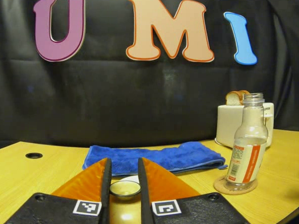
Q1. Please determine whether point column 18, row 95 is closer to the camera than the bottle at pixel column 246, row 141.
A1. nope

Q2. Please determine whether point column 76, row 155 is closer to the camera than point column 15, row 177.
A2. nope

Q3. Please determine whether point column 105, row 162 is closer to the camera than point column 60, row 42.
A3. yep

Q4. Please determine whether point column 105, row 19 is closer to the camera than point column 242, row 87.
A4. yep

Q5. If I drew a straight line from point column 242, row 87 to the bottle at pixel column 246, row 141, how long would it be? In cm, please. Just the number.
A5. 46.8

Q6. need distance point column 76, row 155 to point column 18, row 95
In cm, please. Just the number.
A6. 32.2

